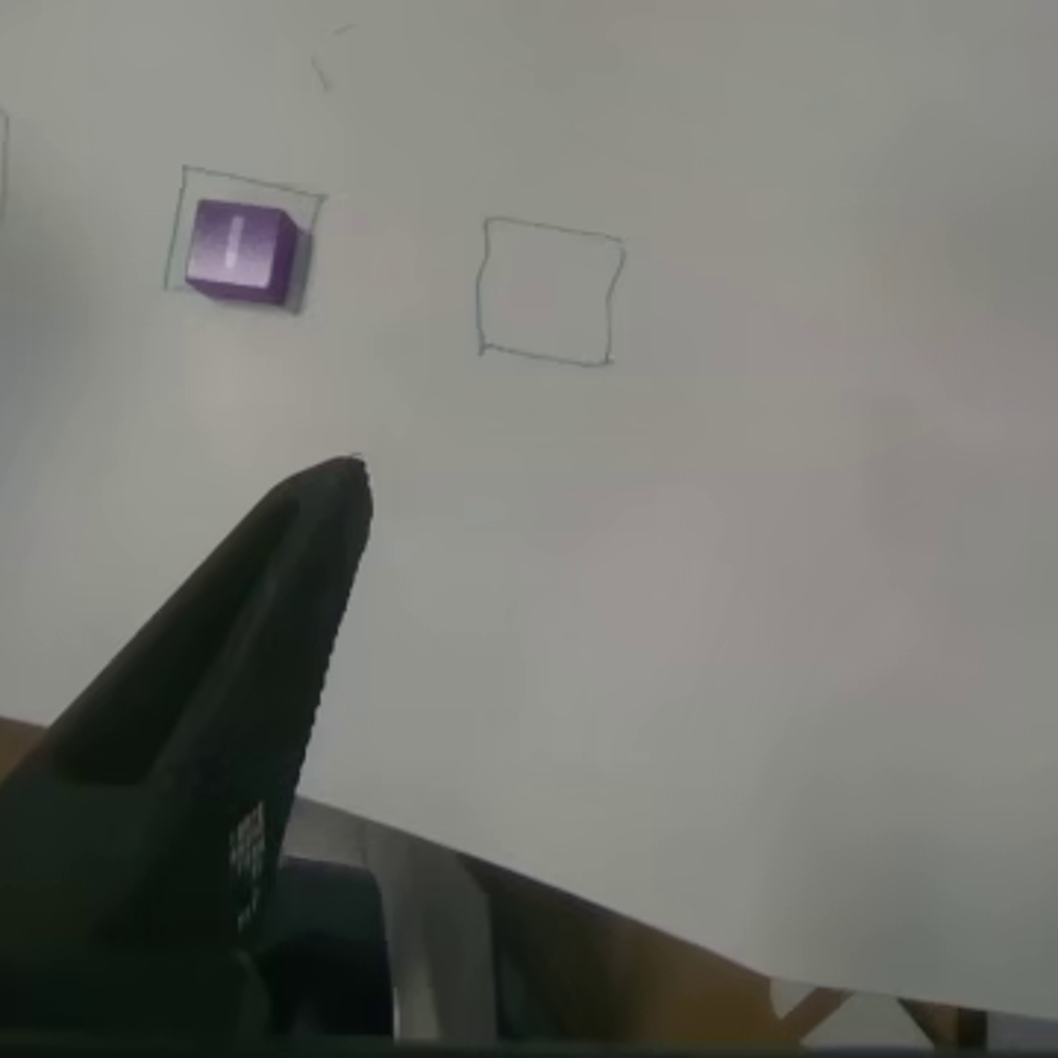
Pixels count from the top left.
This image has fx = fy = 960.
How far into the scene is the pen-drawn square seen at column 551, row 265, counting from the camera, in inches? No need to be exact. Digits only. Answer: 13
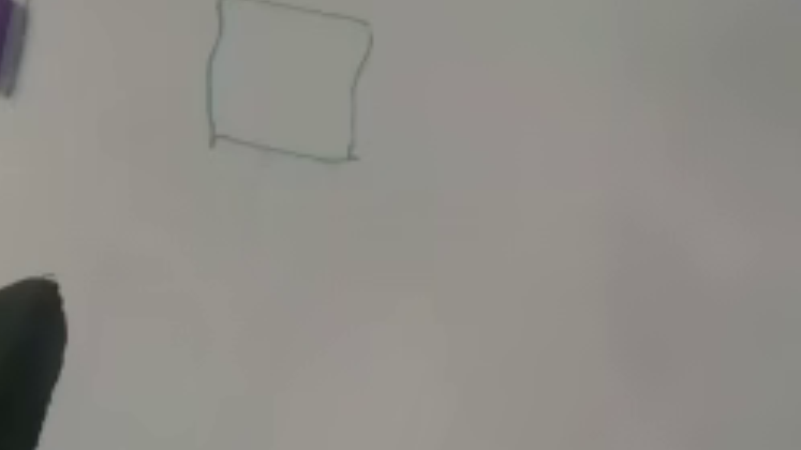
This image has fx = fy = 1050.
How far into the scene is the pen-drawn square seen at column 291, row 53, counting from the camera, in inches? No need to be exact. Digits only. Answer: 13
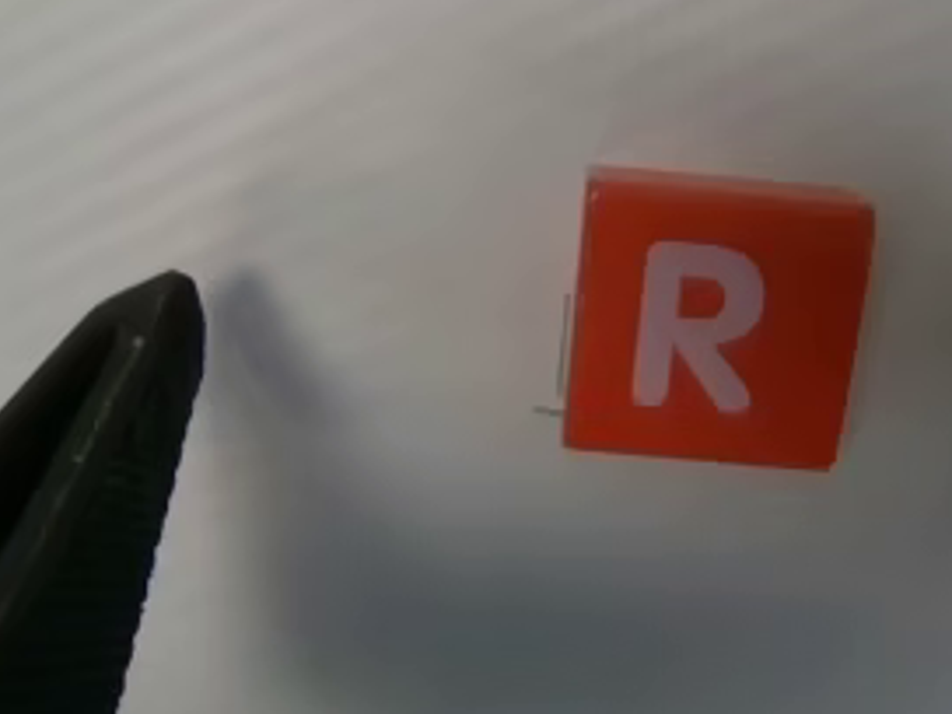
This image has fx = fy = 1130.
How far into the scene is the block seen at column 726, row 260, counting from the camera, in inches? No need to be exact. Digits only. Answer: 4
